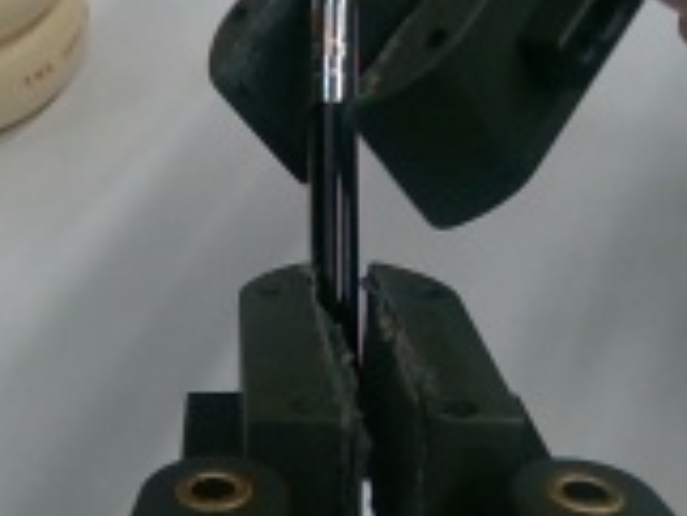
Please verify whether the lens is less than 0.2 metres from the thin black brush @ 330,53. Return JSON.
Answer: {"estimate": true}
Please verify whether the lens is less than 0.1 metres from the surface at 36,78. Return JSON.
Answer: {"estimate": false}
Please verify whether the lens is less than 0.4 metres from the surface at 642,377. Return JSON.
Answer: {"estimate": true}
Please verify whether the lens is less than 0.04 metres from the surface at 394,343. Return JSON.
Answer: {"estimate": false}
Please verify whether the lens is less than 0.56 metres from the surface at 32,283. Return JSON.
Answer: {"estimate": true}
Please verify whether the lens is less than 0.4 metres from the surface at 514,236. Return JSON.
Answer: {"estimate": true}
